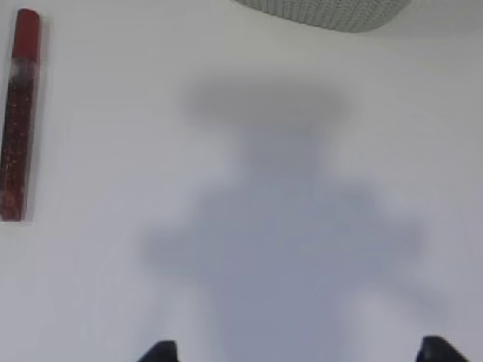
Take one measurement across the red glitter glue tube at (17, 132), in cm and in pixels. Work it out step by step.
Physical size ≈ 13.1 cm
Edge pixels: (8, 221), (30, 10)
Apparent size = √((30 − 8)² + (221 − 10)²) = 212 px
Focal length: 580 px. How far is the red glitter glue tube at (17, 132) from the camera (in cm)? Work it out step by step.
Distance from the camera = focal length × physical size ÷ apparent size = 580 × 13.1 ÷ 212 = 35.8 cm
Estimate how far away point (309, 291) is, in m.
0.356
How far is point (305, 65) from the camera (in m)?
0.383
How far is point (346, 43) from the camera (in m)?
0.390
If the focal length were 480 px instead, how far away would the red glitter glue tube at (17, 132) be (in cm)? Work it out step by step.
Distance from the camera = focal length × physical size ÷ apparent size = 480 × 13.1 ÷ 212 = 29.7 cm
